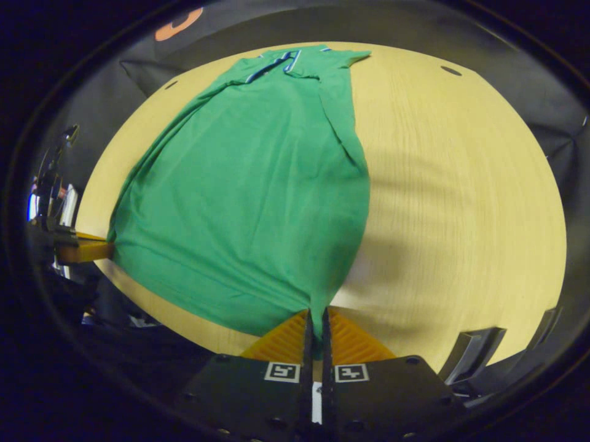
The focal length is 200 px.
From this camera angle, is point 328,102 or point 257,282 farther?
point 328,102

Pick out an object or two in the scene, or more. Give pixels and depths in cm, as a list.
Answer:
- table (466, 196): 12.6 cm
- shirt (251, 184): 16.8 cm

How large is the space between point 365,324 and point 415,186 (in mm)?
133

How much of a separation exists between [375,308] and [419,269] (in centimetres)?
4.7

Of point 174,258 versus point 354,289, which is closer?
point 354,289

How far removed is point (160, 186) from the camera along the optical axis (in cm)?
19.4

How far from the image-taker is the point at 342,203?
14.7 cm

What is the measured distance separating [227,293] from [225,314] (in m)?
0.021

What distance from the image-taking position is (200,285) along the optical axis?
0.500 ft

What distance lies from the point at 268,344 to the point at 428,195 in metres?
0.171

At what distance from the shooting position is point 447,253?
119mm

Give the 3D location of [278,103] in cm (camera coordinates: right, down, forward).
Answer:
(-2.6, -16.5, 20.3)

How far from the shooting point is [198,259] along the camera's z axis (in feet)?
0.511

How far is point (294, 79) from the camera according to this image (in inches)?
8.74

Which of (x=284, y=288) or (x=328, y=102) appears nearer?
(x=284, y=288)

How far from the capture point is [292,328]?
0.108 m

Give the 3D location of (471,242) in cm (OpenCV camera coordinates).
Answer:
(14.6, 1.9, 11.5)

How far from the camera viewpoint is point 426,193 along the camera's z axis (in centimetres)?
13.7
